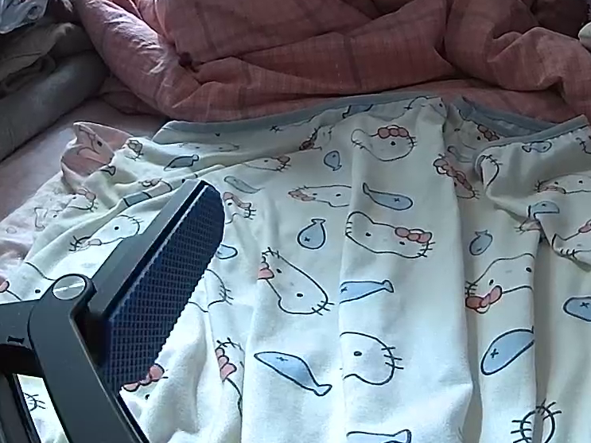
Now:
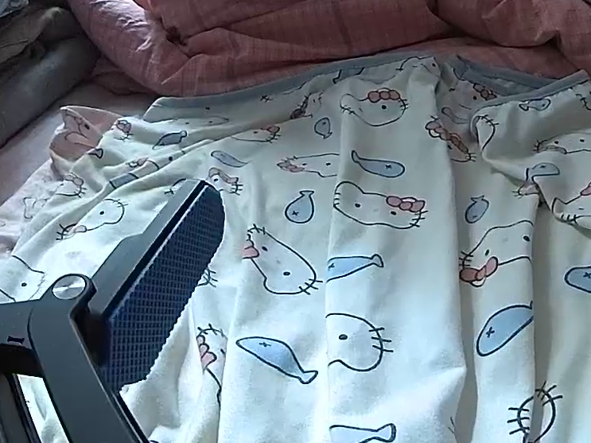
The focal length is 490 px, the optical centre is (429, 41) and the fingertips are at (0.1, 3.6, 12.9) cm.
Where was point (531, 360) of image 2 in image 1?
[533, 379]
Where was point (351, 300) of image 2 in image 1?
[364, 320]
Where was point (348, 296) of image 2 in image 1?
[361, 317]
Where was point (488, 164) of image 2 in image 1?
[491, 201]
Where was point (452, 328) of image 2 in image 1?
[459, 349]
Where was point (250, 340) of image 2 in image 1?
[268, 354]
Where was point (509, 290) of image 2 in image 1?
[512, 316]
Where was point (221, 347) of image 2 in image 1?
[240, 359]
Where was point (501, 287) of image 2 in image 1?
[504, 313]
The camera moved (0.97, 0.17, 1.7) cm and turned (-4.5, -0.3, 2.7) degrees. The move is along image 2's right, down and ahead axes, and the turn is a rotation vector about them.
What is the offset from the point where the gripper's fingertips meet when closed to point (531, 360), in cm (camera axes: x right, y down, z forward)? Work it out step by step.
In image 1: (533, 379)
Lens distortion: too large to triangulate
Depth by eye ~ 14.1 cm
Right of the camera ~ 3.6 cm
Down from the camera ~ 11.1 cm
From the fingertips = (right, down, depth) - fingertips = (3.6, 11.1, 14.1) - (0.1, 3.6, 12.9) = (3.5, 7.5, 1.2) cm
Would the fingertips close on that exact spot? no
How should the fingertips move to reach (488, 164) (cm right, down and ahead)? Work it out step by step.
In image 1: (491, 201)
Lens distortion: too large to triangulate
Depth by eye ~ 28.7 cm
Right of the camera ~ 3.6 cm
Down from the camera ~ 7.5 cm
From the fingertips = (right, down, depth) - fingertips = (3.6, 7.5, 28.7) - (0.1, 3.6, 12.9) = (3.5, 3.9, 15.8) cm
Would the fingertips close on that exact spot? no
